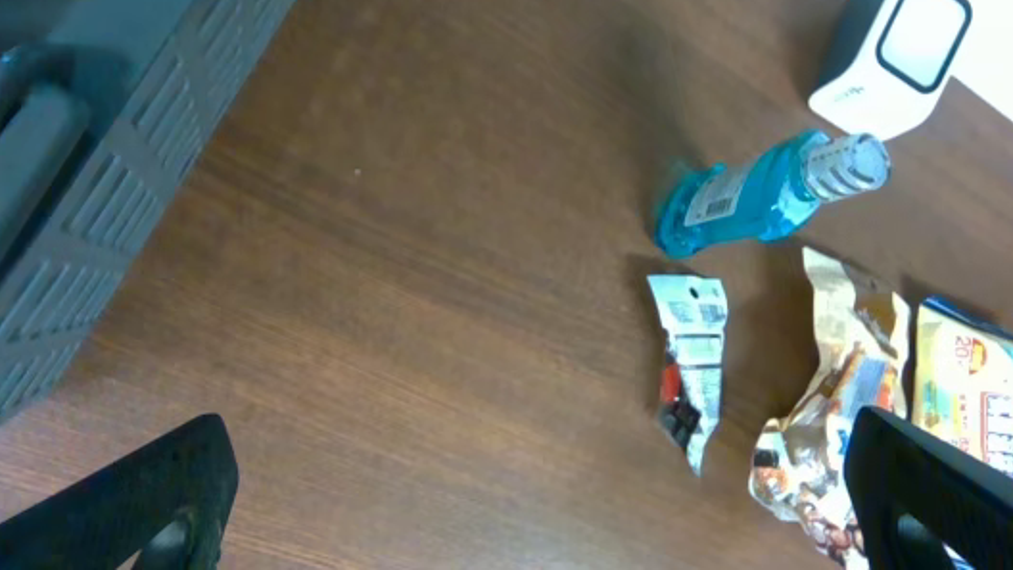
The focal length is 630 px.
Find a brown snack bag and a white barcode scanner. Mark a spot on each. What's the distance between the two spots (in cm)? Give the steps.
Brown snack bag: at (860, 311), depth ≈ 48.7 cm
White barcode scanner: at (902, 25), depth ≈ 49.8 cm
Offset in the image plane ≈ 23.2 cm
Depth offset = 49.8 − 48.7 = 1.1 cm
Total distance = √(offset in the image plane² + depth offset²) = √(23.2² + 1.1²) = 23.2 cm
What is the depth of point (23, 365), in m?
0.230
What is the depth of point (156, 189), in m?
0.266
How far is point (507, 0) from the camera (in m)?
0.454
